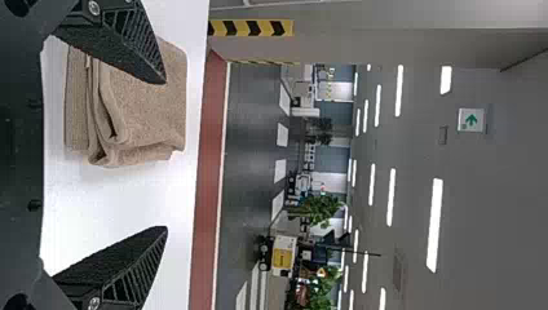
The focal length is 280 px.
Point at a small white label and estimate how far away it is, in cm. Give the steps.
Location: (471, 115)
Endpoints: (471, 109), (471, 131)
Size in the image = 131 − 109 = 22 px
Physical size ≈ 21.8 cm
Depth = focal length × physical size ÷ size in the image = 280 × 21.8 ÷ 22 = 277.5 cm
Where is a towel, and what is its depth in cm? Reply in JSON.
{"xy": [124, 119], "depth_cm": 33.9}
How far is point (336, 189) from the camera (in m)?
11.416
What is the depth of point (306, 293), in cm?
1032.7
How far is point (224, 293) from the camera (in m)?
3.605
